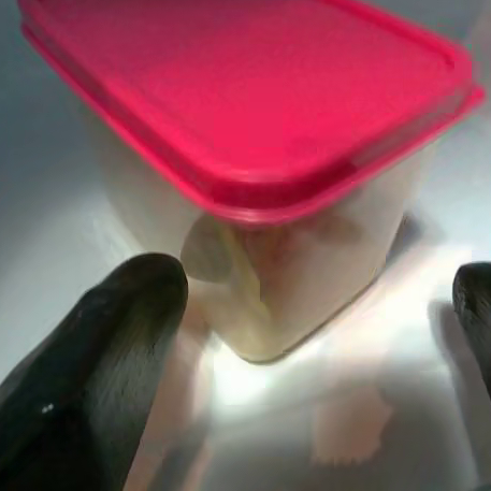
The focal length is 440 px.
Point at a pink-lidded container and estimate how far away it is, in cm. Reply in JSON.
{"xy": [266, 112], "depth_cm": 8.1}
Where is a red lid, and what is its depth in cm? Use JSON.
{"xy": [266, 90], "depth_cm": 8.7}
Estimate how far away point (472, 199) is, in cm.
16.3
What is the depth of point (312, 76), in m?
0.092
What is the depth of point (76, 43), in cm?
9.5
